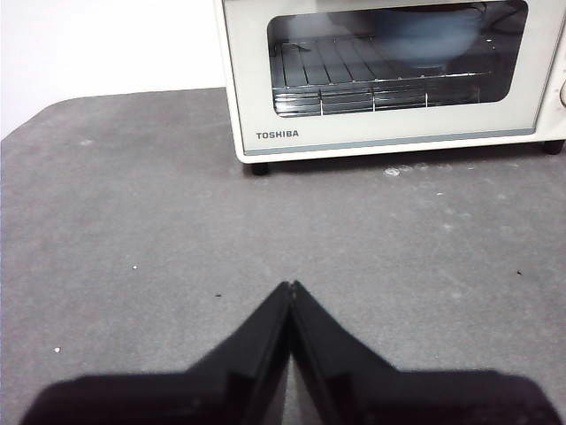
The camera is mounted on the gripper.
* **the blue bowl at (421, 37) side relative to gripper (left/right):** right
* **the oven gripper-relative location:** right by 11.2 cm, up by 4.6 cm, forward by 29.0 cm
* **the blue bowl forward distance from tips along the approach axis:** 27.8 cm
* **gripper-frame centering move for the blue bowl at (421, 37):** right by 11.4 cm, up by 9.1 cm
